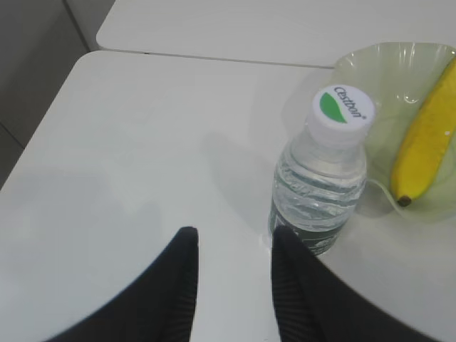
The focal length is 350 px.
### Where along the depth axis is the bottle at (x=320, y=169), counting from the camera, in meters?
The depth is 0.203m.

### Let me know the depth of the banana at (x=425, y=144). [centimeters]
The banana at (x=425, y=144) sits about 33.4cm away.

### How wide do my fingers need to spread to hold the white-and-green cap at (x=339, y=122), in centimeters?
It's about 2.8cm across.

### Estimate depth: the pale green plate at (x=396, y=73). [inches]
It's 15.6in away.

